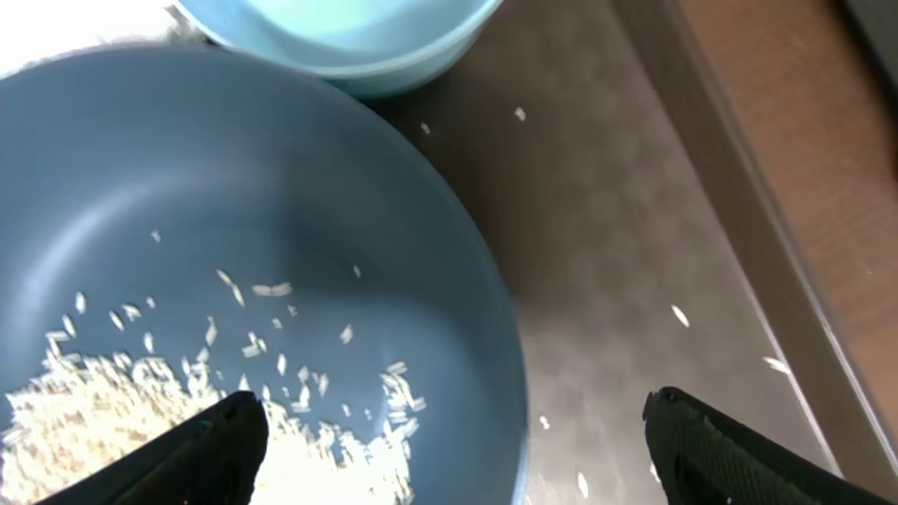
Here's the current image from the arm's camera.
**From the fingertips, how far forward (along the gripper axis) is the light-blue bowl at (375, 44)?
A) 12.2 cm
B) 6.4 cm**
A)

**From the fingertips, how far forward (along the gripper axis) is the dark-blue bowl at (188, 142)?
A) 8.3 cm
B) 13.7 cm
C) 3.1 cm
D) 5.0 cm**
A)

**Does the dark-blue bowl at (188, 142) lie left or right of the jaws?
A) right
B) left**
B)

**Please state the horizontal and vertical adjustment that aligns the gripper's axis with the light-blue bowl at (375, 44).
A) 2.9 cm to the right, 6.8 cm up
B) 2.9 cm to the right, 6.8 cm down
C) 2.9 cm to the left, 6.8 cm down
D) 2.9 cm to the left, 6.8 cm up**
D)

